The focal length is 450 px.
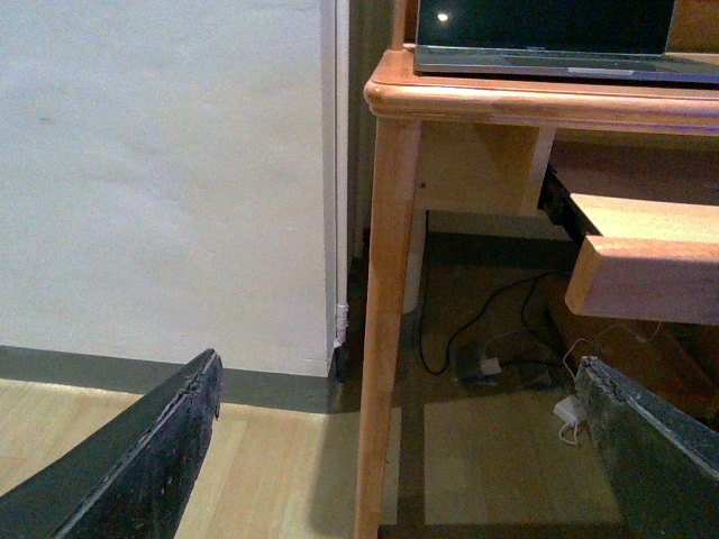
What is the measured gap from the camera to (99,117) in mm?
686

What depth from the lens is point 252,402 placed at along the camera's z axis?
3.311 ft

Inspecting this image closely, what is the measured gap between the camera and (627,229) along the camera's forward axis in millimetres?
323

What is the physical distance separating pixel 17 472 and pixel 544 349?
4.111ft

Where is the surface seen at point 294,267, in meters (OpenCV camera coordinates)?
(-0.116, -0.015, 0.814)

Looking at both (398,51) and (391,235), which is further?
(398,51)

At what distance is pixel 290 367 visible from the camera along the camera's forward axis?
3.100 ft

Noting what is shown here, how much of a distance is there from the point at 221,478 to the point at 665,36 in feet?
3.266

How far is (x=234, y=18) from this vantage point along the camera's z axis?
604mm

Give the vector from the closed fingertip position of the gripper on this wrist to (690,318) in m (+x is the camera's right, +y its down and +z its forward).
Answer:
(0.193, 0.005, 0.169)

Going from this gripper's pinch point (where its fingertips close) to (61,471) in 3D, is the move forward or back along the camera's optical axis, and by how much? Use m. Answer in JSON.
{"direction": "back", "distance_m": 0.038}

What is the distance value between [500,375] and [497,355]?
3.18 inches

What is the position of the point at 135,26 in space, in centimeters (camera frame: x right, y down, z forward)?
(-31.0, -34.7, 61.6)

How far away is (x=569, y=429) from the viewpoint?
1013 mm

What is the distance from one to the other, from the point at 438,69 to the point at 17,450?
1.050 meters

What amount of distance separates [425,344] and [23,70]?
3.398 feet

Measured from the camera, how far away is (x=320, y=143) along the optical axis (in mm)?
694

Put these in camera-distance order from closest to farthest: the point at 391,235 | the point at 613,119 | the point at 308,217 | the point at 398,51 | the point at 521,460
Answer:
the point at 613,119 < the point at 391,235 < the point at 398,51 < the point at 308,217 < the point at 521,460

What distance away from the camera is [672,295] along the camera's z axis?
269 mm

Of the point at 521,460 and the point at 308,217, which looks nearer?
the point at 308,217

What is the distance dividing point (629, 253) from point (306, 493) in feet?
2.545

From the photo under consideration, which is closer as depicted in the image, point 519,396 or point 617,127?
point 617,127

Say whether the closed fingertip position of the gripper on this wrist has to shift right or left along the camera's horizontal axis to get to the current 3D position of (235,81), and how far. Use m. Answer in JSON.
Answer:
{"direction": "left", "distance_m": 0.188}

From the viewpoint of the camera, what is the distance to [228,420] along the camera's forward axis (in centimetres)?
99.3

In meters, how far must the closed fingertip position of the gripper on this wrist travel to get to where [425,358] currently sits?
1.138

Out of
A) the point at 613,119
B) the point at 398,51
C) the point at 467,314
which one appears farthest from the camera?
the point at 467,314

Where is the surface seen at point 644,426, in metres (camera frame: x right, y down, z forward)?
(0.051, 0.027, 0.080)
